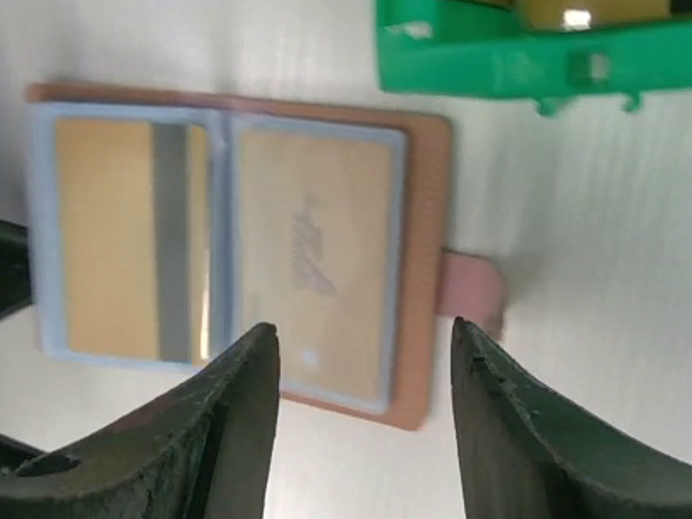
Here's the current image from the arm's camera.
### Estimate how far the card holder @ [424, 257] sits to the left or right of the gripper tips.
Right by 17 millimeters

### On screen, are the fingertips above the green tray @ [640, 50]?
No

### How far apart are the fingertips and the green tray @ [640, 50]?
Approx. 80 millimeters

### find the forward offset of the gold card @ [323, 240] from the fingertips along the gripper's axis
Approx. 60 millimeters

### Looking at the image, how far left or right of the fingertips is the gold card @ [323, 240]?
Left by 15 millimeters

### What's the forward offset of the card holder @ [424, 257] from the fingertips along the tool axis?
Approx. 50 millimeters

